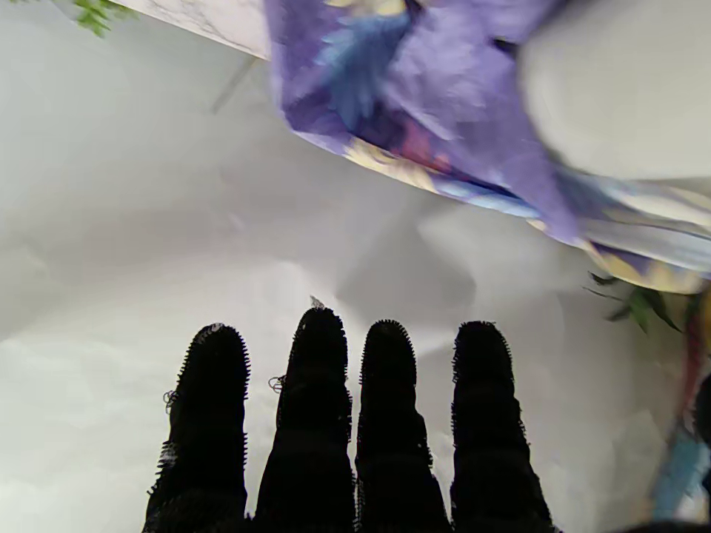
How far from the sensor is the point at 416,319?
76.7 cm

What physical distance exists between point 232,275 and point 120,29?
31.8cm

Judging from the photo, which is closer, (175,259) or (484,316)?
(175,259)

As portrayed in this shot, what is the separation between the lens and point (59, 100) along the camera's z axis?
48.9 cm

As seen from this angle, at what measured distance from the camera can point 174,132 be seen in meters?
0.54

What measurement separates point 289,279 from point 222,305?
9.9 centimetres

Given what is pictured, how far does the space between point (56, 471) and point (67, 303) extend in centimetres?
23.7

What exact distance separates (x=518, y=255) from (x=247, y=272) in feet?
1.85

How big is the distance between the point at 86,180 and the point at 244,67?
241 mm

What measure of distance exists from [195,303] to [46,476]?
0.968 ft

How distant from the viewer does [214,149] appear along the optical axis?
0.56 meters

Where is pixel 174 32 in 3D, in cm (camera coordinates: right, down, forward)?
(-21.7, -28.4, 51.0)

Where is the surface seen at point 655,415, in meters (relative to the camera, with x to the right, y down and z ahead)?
(0.719, 0.358, 0.902)

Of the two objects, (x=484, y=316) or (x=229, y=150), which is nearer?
(x=229, y=150)

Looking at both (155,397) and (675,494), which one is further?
(675,494)

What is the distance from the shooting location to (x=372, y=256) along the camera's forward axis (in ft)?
2.25

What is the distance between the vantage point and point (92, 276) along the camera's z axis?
52.5 cm

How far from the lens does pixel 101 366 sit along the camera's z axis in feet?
1.80

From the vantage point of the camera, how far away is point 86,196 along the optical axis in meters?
0.51

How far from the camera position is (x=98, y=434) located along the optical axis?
572mm

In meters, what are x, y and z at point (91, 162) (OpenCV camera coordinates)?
(-0.313, -0.124, 0.511)
